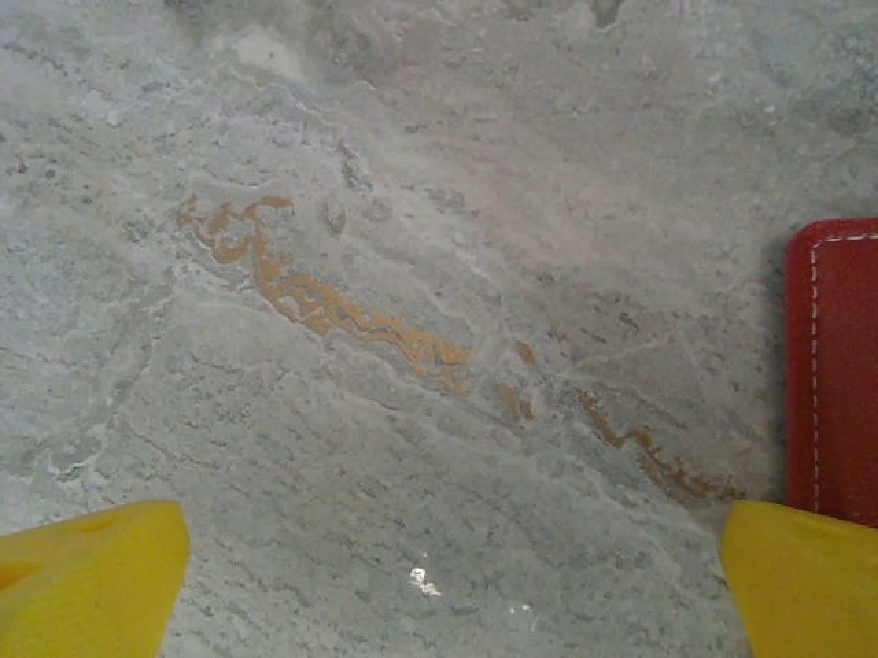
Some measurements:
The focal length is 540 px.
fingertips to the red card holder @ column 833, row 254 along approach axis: 1.8 centimeters.
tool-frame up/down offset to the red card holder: Up by 4.5 centimeters.
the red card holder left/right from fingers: Right by 6.4 centimeters.
